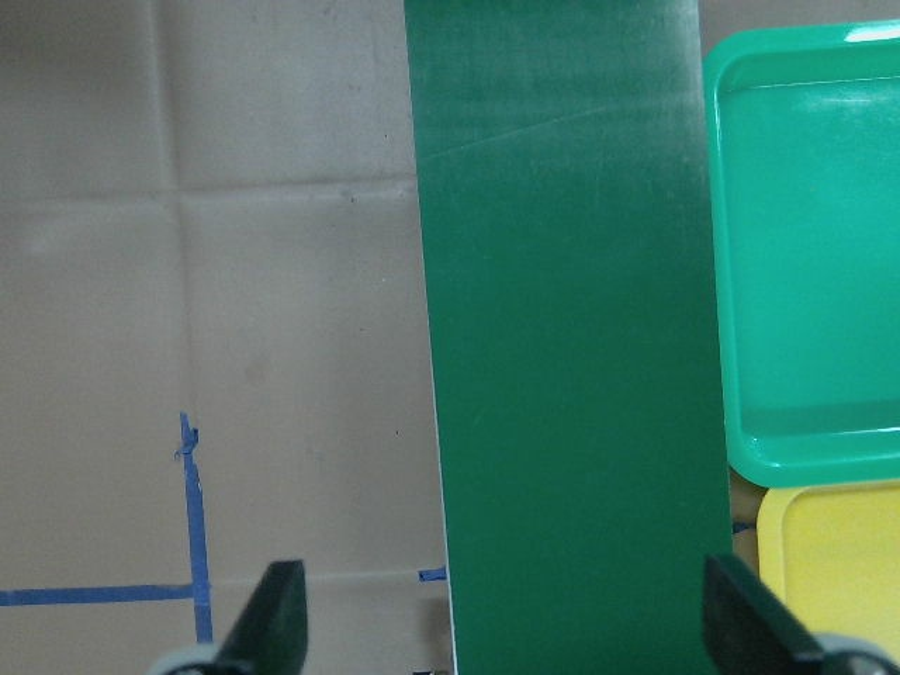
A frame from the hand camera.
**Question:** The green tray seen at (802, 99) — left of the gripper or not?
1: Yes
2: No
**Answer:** 2

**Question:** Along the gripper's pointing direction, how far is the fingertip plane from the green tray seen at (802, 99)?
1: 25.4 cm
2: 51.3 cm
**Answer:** 1

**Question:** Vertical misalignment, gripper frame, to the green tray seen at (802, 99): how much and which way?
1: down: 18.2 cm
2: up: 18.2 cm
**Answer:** 2

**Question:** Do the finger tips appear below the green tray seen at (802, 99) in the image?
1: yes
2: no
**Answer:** 1

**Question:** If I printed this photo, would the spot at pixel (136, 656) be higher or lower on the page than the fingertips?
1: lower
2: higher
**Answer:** 1

